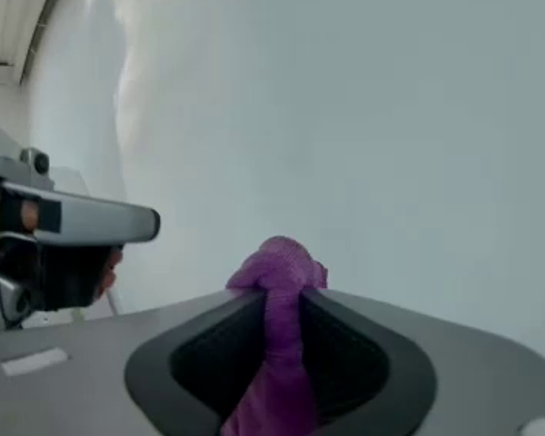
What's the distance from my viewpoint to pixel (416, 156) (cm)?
25.2 cm or so.
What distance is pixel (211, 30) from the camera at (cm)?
Pixel (211, 30) sits about 35.2 cm away.
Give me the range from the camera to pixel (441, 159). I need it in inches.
9.4 in.
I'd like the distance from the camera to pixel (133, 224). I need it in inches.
5.7 in from the camera.
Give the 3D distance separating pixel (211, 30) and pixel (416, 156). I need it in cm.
Approximately 42.6 cm.
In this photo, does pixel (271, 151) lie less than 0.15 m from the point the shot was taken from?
No
